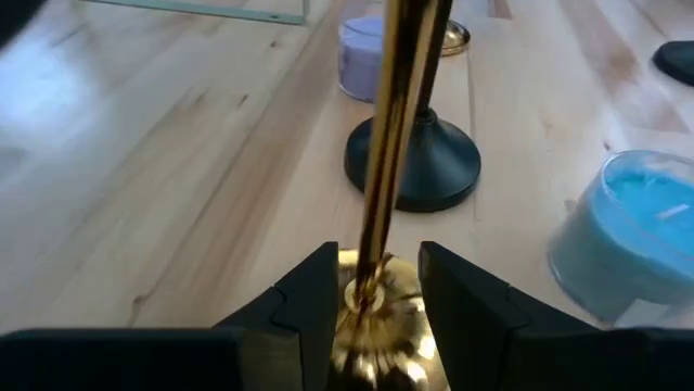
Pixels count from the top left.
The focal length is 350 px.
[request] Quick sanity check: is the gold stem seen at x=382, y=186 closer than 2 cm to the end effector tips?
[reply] no
